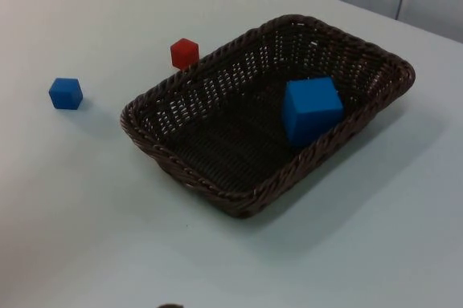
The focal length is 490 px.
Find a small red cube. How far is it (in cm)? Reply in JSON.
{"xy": [184, 52], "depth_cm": 65.6}
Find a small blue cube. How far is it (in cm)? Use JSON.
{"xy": [67, 91], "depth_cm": 61.2}
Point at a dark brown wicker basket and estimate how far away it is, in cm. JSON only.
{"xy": [190, 171], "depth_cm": 46.5}
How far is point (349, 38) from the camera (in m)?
0.583
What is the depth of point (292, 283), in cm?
44.5
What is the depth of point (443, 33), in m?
0.734
